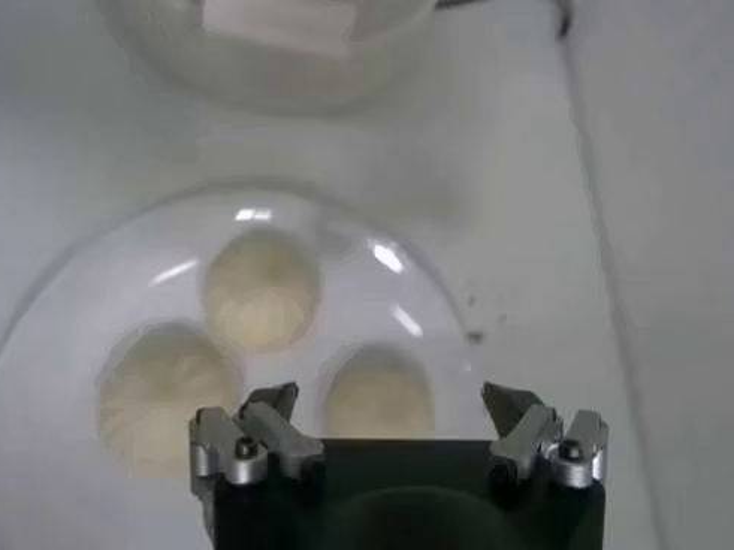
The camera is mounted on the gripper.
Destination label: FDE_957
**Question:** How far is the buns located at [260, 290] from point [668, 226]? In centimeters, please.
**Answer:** 34.6cm

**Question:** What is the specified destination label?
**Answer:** FDE_957

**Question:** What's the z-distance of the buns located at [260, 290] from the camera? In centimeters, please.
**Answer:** 34.9cm

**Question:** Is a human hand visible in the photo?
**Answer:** No, a human hand is not visible in the photo.

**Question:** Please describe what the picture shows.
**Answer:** The picture shows a robotic gripper above a pale surface, with three round, cream-coloured items on a white plate and part of a translucent container near the top.

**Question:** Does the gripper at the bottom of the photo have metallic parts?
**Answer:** Yes, it does.

